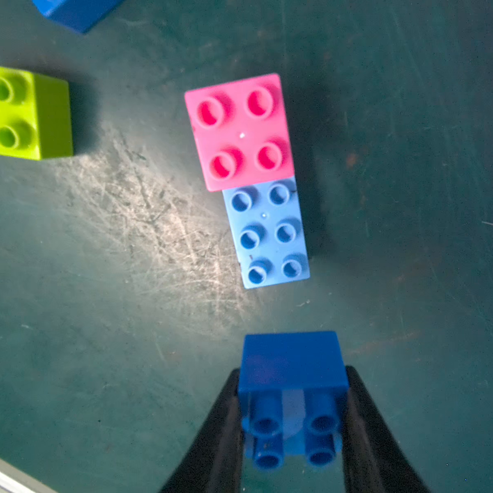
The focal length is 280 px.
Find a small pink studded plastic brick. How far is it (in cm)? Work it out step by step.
Location: (236, 111)
Edge pixels: (195, 142), (286, 124)
Size in the image = sqrt((286 - 195)^2 + (142 - 124)^2) = 93 px
Actual size: about 3.3 cm
Depth = focal length * actual size / size in the image = 280 * 3.3 / 93 = 9.9 cm
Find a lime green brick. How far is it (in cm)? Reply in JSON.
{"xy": [12, 107], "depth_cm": 10.9}
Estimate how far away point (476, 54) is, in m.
0.13
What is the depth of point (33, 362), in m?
0.17
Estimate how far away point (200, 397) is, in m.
0.17
